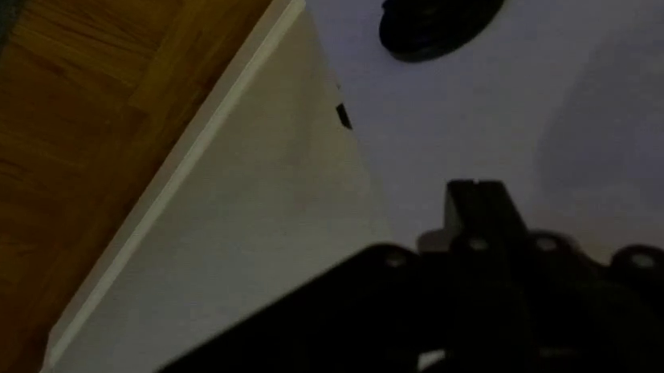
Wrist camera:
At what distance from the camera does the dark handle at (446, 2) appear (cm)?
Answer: 26.1cm
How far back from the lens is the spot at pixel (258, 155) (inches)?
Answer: 39.5in
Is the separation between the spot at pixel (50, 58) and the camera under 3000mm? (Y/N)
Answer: Y
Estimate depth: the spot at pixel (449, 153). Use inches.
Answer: 8.9in
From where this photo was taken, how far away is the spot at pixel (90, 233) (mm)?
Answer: 1514mm
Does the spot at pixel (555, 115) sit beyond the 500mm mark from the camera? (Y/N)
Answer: N
